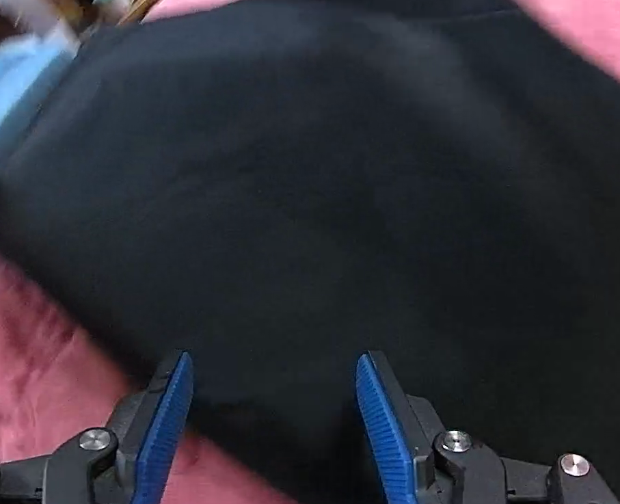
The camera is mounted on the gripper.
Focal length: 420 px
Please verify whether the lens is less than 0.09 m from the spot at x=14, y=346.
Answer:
No
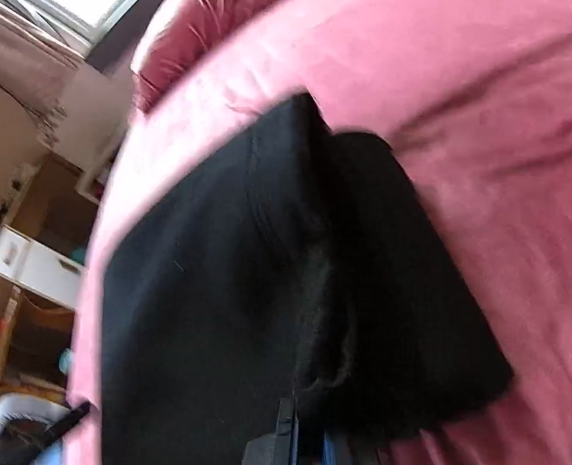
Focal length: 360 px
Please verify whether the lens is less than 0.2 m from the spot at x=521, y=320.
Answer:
Yes
